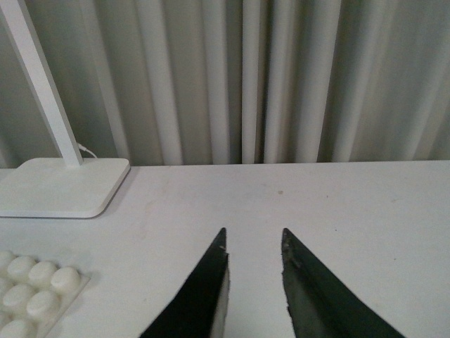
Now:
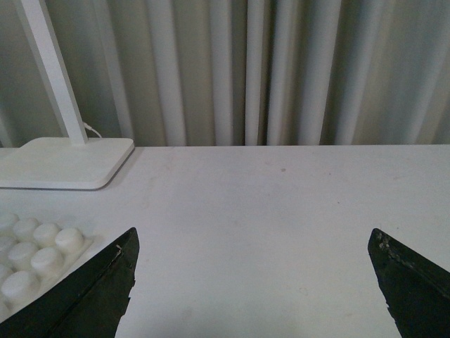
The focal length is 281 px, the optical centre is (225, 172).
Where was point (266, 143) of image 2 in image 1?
[263, 159]
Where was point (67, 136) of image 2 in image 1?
[61, 156]
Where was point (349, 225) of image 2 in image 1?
[347, 257]
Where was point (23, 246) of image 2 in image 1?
[19, 289]
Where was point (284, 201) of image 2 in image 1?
[281, 229]
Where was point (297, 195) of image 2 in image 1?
[294, 222]
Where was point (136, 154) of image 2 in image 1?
[132, 175]
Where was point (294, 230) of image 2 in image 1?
hidden
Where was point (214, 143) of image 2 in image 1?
[211, 159]
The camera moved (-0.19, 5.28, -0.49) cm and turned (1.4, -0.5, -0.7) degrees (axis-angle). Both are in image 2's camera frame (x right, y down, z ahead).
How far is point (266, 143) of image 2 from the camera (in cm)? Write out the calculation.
Same point in image 1: (263, 159)
Lens distortion: small
Corrected for the turn = (263, 159) rotated by (-1.4, 0.5, 0.7) degrees = (266, 166)
Parallax in y = 166 - 143 = 23 px
Pixels from centre = 166 - 172 = -6 px
Depth = (focal length * move down - pixels from centre * move ahead) / parallax = (281 * 5.28 - (-6) * (-0.49)) / 23 = (1483.68 - 2.94) / 23 = 1480.74 / 23 = 64.4 cm
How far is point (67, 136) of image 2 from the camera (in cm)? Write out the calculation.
Same point in image 1: (61, 156)
Lens distortion: small
Corrected for the turn = (61, 156) rotated by (-1.4, 0.5, 0.7) degrees = (65, 161)
Parallax in y = 161 - 136 = 25 px
Pixels from centre = 161 - 172 = -11 px
Depth = (focal length * move down - pixels from centre * move ahead) / parallax = (281 * 5.28 - (-11) * (-0.49)) / 25 = (1483.68 - 5.39) / 25 = 1478.29 / 25 = 59.1 cm
